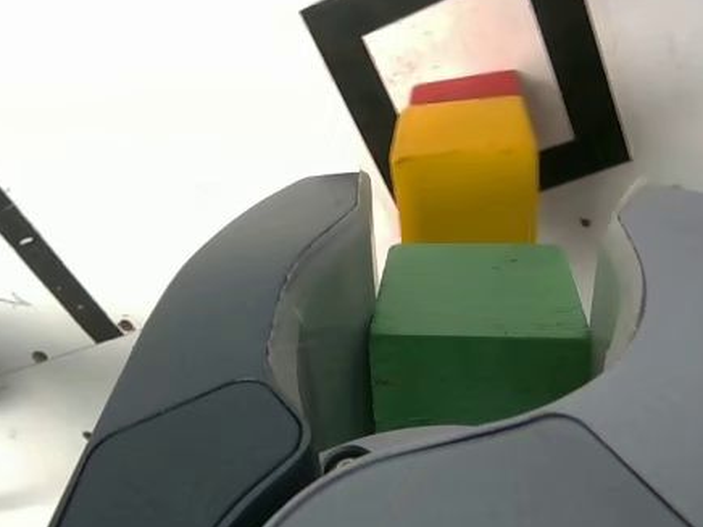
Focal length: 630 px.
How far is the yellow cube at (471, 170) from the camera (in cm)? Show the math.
Actual size ≈ 4.1 cm
Endpoints: (392, 170), (537, 170)
Size in the image = 537 - 392 = 145 px
Depth = focal length * actual size / size in the image = 630 * 4.1 / 145 = 17.8 cm
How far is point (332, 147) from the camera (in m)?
0.265
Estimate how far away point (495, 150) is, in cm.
17.5
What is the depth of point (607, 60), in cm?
23.4
